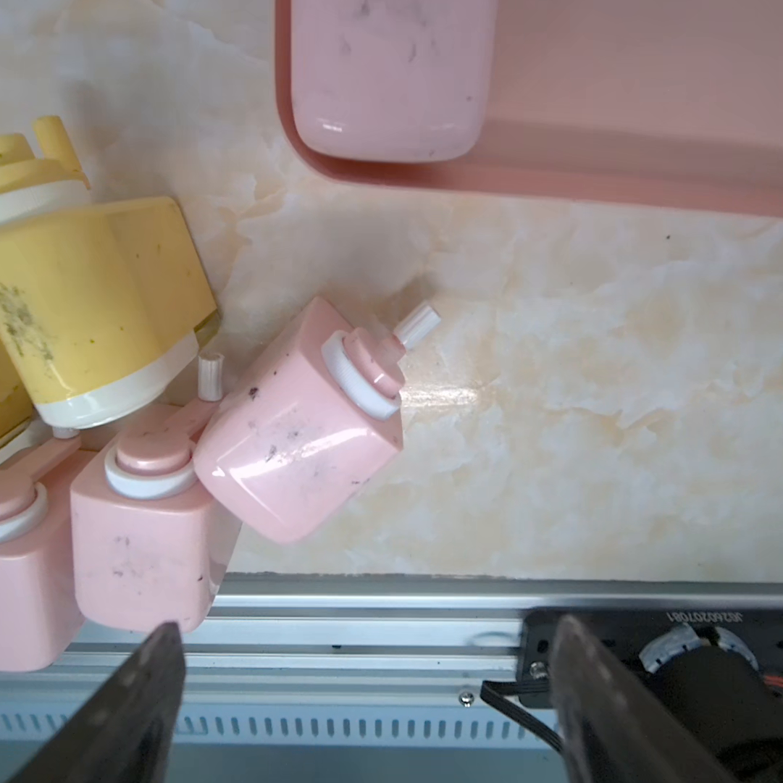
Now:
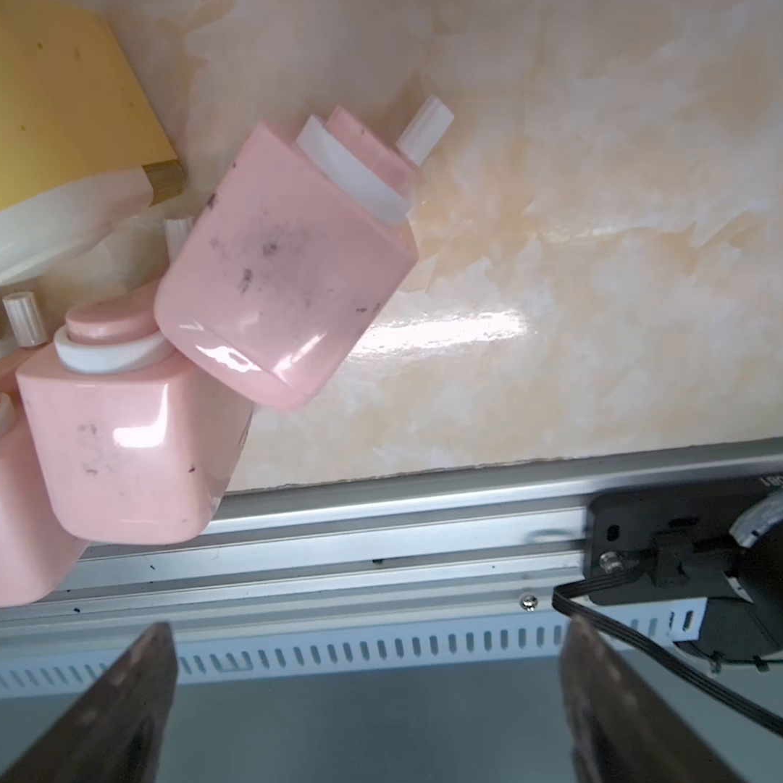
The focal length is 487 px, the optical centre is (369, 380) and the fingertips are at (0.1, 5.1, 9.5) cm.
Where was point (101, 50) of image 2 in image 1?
[175, 240]
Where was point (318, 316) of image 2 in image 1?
[322, 484]
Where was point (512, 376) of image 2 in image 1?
[469, 506]
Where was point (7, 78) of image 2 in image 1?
[118, 295]
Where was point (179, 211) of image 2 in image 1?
[212, 351]
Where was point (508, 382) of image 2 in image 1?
[465, 511]
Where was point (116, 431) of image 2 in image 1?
[145, 545]
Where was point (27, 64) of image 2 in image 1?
[131, 280]
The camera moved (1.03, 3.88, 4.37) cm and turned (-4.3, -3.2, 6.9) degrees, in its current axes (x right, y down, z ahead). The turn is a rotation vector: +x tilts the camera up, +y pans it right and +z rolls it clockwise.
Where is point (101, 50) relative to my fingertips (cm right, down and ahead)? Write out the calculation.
Same point in image 1: (175, 240)
Lens distortion: small
With the camera's turn undone = (175, 240) rotated by (4.3, 3.2, -6.9) degrees = (184, 226)
Parallax in y = 226 - 50 = 176 px
Pixels from centre = 226 - 380 = -154 px
Depth = (focal length · move down - pixels from centre · move ahead) / parallax = (487 · 3.88 - (-154) · 4.37) / 176 = (1889.56 - (-672.98)) / 176 = 2562.54 / 176 = 14.6 cm
Right of the camera ≈ -8.1 cm
Down from the camera ≈ -9.3 cm
From the fingertips = (right, down, depth) - fingertips = (-8.1, -9.3, 14.6) - (0.1, 5.1, 9.5) = (-8.2, -14.4, 5.1) cm
If I closed now, would that point be between the fingertips? no
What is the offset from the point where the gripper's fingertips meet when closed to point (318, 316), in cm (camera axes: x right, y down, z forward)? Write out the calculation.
Same point in image 1: (322, 484)
Lens distortion: small, but non-square pixels can throw off triangulation
Depth by eye ≈ 13.4 cm
Right of the camera ≈ -1.4 cm
Down from the camera ≈ -1.6 cm
From the fingertips = (right, down, depth) - fingertips = (-1.4, -1.6, 13.4) - (0.1, 5.1, 9.5) = (-1.5, -6.7, 3.9) cm
If I closed now, would that point be between the fingertips? no
